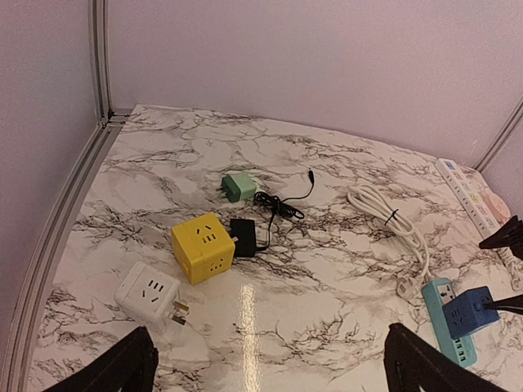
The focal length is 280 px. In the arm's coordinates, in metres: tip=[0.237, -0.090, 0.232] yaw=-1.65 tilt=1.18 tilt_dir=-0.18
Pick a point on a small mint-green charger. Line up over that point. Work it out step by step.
Small mint-green charger: at (239, 187)
Where the gripper would land: (222, 385)
Gap right in the picture ≈ 0.000 m
Gap up in the picture ≈ 0.283 m
Picture right, in the arm's axes = (cos(yaw), sin(yaw)) = (cos(-1.65), sin(-1.65)) = (-0.079, -0.997)
Picture up, in the arm's axes = (-sin(yaw), cos(yaw)) = (0.997, -0.079)
Move = gap right × picture right + gap up × picture up = 0.000 × (-0.079, -0.997) + 0.283 × (0.997, -0.079) = (0.282, -0.022) m
Goal = tip + move = (0.237, -0.090) + (0.282, -0.022) = (0.519, -0.112) m
Length of the move = √(0.282² + (-0.022)²) = 0.283 m
Lined up already (within 0.02 m)? 0.283 ≥ 0.02, so no
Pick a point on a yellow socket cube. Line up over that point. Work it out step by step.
Yellow socket cube: at (202, 242)
Where the gripper would land: (222, 385)
Gap right in the picture ≈ -0.039 m
Gap up in the picture ≈ 0.151 m
Picture right, in the arm's axes = (cos(yaw), sin(yaw)) = (cos(-1.65), sin(-1.65)) = (-0.079, -0.997)
Picture up, in the arm's axes = (-sin(yaw), cos(yaw)) = (0.997, -0.079)
Move = gap right × picture right + gap up × picture up = -0.039 × (-0.079, -0.997) + 0.151 × (0.997, -0.079) = (0.154, 0.027) m
Goal = tip + move = (0.237, -0.090) + (0.154, 0.027) = (0.391, -0.063) m
Length of the move = √(0.154² + 0.027²) = 0.156 m
Lined up already (within 0.02 m)? 0.156 ≥ 0.02, so no
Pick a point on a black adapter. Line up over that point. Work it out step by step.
Black adapter: at (242, 228)
Where the gripper would land: (222, 385)
Gap right in the picture ≈ 0.010 m
Gap up in the picture ≈ 0.207 m
Picture right, in the arm's axes = (cos(yaw), sin(yaw)) = (cos(-1.65), sin(-1.65)) = (-0.079, -0.997)
Picture up, in the arm's axes = (-sin(yaw), cos(yaw)) = (0.997, -0.079)
Move = gap right × picture right + gap up × picture up = 0.010 × (-0.079, -0.997) + 0.207 × (0.997, -0.079) = (0.206, -0.026) m
Goal = tip + move = (0.237, -0.090) + (0.206, -0.026) = (0.443, -0.116) m
Length of the move = √(0.206² + (-0.026)²) = 0.208 m
Lined up already (within 0.02 m)? 0.208 ≥ 0.02, so no
